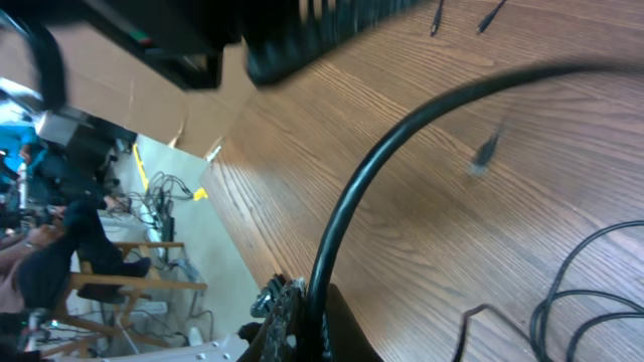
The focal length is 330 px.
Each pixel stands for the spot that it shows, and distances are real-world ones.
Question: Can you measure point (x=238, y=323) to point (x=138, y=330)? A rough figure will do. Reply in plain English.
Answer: The segment joining point (x=238, y=323) and point (x=138, y=330) has a length of 819 millimetres.

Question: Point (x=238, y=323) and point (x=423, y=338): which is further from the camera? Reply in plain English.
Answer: Of point (x=238, y=323) and point (x=423, y=338), the camera is farther from point (x=238, y=323).

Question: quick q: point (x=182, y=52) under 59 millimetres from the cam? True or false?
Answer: false

